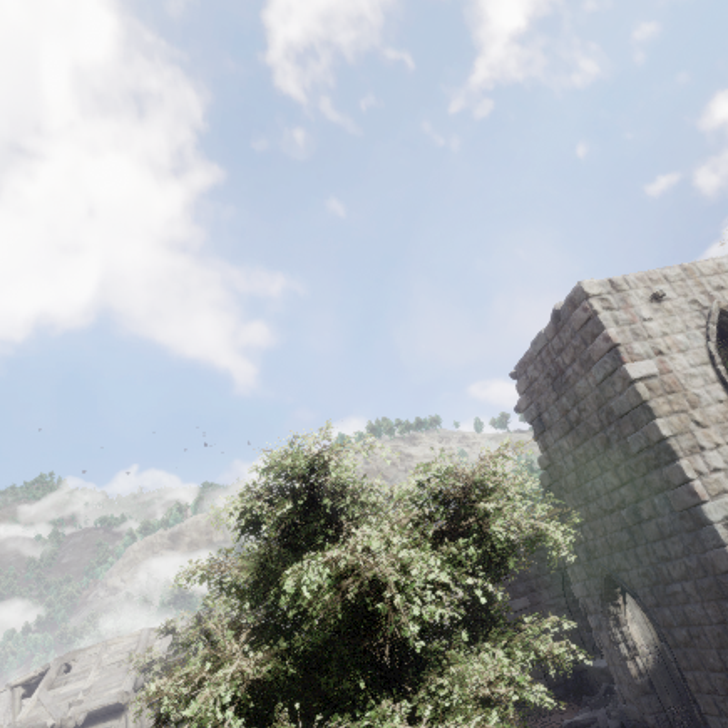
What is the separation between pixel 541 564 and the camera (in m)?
19.2

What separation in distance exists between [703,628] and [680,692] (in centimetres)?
341

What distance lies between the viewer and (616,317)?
11.3 metres

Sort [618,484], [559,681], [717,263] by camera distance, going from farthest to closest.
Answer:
[559,681] → [717,263] → [618,484]

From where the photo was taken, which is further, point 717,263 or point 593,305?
point 717,263

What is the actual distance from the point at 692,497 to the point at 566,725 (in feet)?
30.2

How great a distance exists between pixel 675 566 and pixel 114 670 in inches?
1060

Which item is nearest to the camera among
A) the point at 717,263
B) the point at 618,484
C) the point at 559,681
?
the point at 618,484

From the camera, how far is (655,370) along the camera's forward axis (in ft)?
35.0

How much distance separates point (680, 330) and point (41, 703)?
30.7 metres

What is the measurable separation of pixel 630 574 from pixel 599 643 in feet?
9.91

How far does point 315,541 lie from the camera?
7.36 meters

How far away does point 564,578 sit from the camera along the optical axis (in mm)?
18983

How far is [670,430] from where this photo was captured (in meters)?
10.1

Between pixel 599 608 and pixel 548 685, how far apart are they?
5.99 meters

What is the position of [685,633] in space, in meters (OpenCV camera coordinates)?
(6.54, 5.48, 10.54)

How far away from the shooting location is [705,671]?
10.2 meters

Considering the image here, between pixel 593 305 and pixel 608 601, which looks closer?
pixel 593 305

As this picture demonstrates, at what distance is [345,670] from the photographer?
6531 millimetres

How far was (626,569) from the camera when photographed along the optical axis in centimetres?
1196

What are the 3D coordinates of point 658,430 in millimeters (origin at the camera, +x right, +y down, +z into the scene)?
(5709, 1309, 10117)

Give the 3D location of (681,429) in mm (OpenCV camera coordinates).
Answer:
(6207, 1286, 10177)

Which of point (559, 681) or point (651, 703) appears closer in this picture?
point (651, 703)
